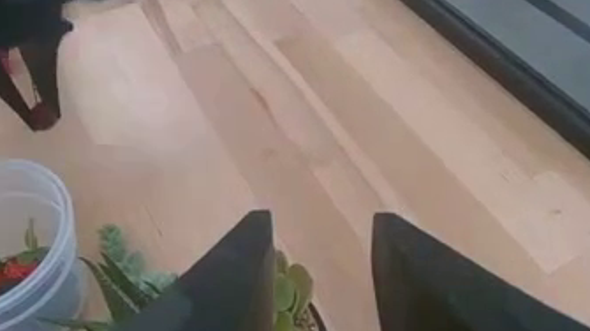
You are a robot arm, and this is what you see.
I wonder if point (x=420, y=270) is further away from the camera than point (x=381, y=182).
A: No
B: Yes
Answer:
A
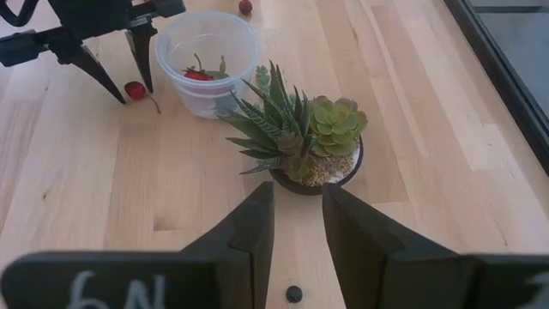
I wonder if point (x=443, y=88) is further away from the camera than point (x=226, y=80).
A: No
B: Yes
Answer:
B
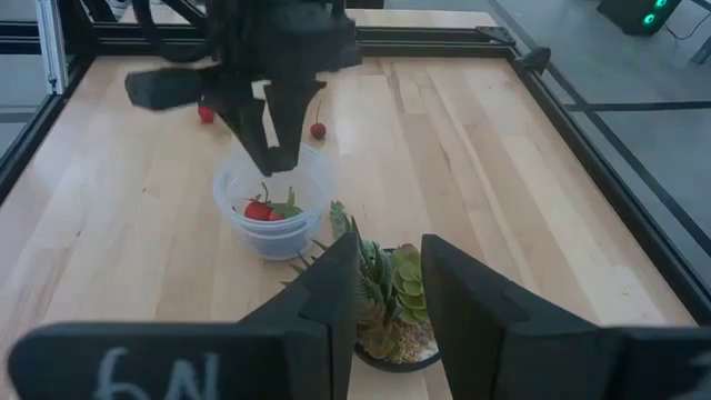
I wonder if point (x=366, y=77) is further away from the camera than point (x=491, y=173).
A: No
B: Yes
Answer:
B
